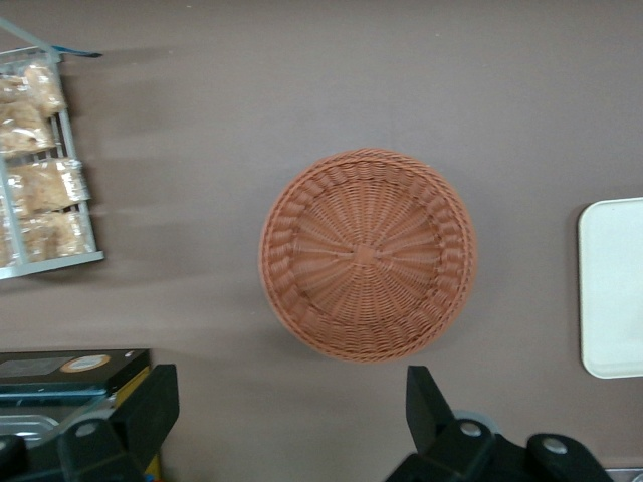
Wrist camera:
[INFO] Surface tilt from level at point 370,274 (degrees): 1°
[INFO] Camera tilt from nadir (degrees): 6°
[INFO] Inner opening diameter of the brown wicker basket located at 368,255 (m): 0.27m
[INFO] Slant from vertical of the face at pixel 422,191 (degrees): 33°
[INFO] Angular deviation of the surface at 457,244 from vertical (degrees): 32°
